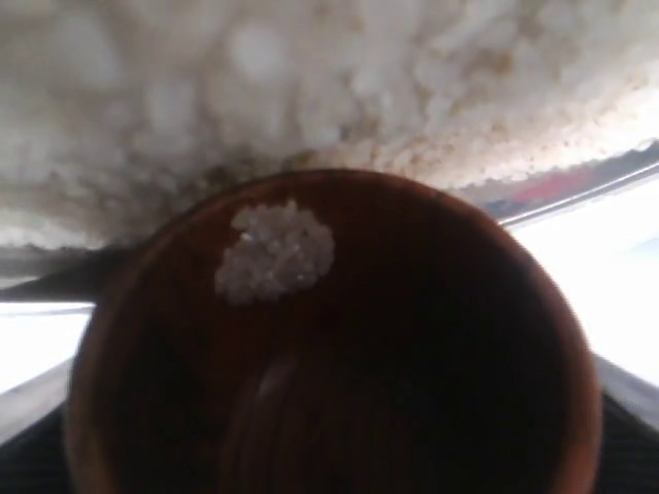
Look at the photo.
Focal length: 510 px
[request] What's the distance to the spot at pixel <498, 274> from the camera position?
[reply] The depth is 8.5 cm.
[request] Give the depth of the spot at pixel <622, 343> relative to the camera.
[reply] That's 45.8 cm.
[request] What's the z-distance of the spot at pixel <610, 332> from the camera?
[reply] Its depth is about 46.8 cm.
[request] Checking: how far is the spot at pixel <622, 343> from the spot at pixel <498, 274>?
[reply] It's about 45.1 cm.
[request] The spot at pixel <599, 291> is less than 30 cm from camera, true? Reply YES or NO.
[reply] NO.
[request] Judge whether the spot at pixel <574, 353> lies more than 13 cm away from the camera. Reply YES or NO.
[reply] NO.
